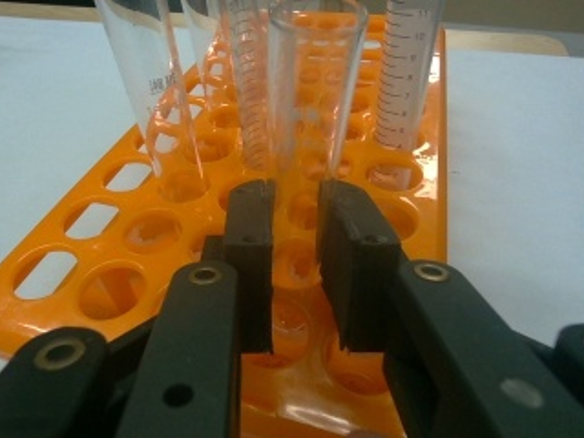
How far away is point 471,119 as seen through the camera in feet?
0.831

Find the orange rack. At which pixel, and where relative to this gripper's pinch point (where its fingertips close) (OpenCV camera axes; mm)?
(75, 239), offset (-67, 0, 3)

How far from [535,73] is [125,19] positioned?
304 millimetres

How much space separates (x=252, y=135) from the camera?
0.119 m

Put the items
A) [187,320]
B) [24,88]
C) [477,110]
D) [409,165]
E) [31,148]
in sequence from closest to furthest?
1. [187,320]
2. [409,165]
3. [31,148]
4. [477,110]
5. [24,88]

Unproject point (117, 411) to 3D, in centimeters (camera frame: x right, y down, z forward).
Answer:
(-2.7, 3.0, 5.9)

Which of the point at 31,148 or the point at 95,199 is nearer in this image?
the point at 95,199

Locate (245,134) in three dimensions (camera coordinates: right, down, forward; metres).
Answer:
(-0.014, -0.026, 0.121)

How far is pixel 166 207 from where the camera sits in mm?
125

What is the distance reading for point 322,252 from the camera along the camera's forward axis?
3.57 inches

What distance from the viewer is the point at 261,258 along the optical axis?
0.078 meters

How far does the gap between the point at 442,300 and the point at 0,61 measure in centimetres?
41.2

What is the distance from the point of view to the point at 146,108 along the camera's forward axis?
4.07 inches

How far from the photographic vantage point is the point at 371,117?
16.2cm

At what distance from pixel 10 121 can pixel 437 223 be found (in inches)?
11.08

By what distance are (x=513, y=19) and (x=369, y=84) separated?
1.440 metres

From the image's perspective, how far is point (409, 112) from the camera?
0.458ft

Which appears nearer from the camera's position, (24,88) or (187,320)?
(187,320)

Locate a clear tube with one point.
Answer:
(316, 110)
